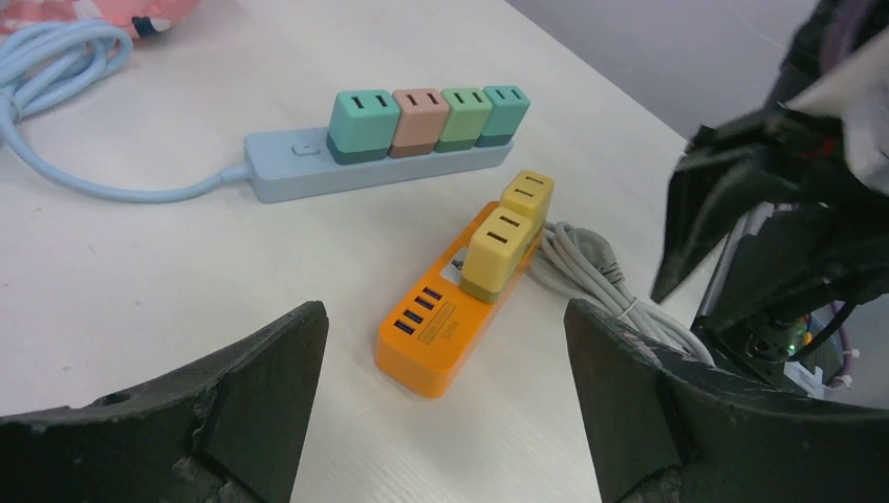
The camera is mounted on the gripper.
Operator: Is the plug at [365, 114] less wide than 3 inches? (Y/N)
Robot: Y
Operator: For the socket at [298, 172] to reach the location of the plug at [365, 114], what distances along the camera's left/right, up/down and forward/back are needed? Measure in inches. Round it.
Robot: right by 2, up by 1 and back by 0
